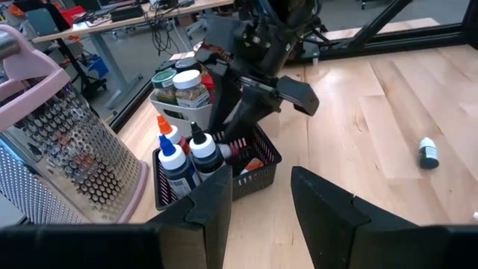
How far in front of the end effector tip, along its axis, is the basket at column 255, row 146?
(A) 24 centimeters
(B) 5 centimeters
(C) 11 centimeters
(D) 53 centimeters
A
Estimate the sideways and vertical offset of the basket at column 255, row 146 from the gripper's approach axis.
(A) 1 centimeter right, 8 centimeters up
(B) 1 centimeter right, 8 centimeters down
B
